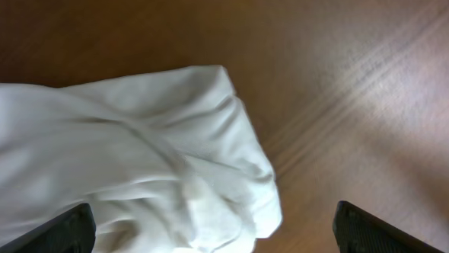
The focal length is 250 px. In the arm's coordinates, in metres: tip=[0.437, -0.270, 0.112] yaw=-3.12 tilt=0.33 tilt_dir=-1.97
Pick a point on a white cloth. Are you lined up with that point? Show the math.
White cloth: pixel (135, 144)
Going straight down, the gripper lands at: (197, 151)
Offset right in the picture: about -0.047 m
Offset up in the picture: about 0.008 m
Picture right, in the arm's axes = (cos(yaw), sin(yaw)) = (cos(-3.12), sin(-3.12)) = (-1.000, -0.022)
Picture up, in the arm's axes = (-sin(yaw), cos(yaw)) = (0.022, -1.000)
Move = offset right * picture right + offset up * picture up = -0.047 * (-1.000, -0.022) + 0.008 * (0.022, -1.000) = (0.047, -0.007) m
Goal = tip + move = (0.437, -0.270) + (0.047, -0.007) = (0.484, -0.277) m
Length of the move = sqrt(0.047^2 + (-0.007)^2) = 0.048 m
Lined up (within 0.02 m)? 0.048 >= 0.02, so no
